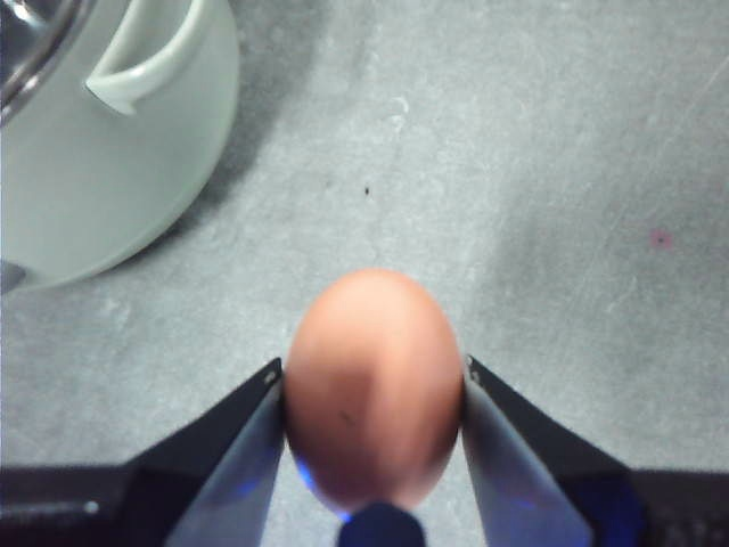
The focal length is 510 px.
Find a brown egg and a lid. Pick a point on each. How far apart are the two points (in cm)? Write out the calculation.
Brown egg: at (373, 373), depth ≈ 10.4 cm
Lid: at (34, 50), depth ≈ 18.6 cm
Gap in the image plane ≈ 15.9 cm
Depth gap = 18.6 − 10.4 = 8.2 cm
Total distance = √(gap in the image plane² + depth gap²) = √(15.9² + 8.2²) = 17.9 cm
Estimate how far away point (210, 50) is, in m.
0.258
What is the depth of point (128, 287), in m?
0.315
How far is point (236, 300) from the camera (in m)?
0.301
